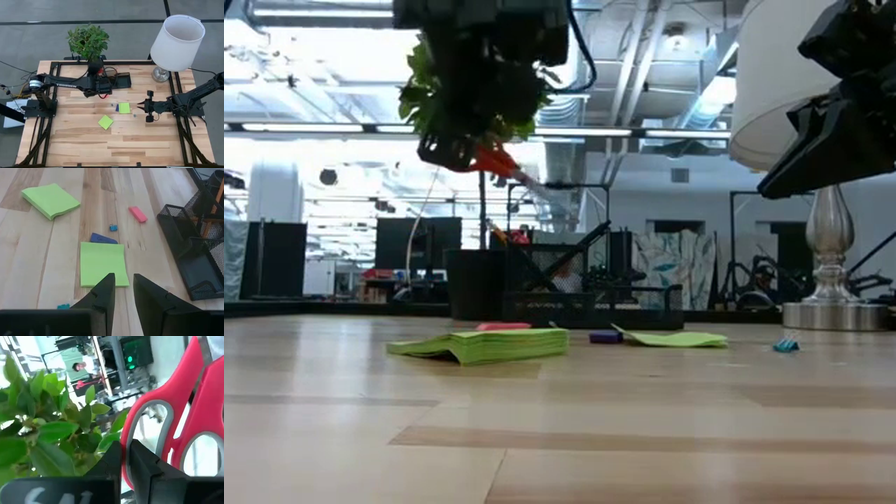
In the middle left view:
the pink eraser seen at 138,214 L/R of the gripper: right
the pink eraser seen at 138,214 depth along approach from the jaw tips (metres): 0.253
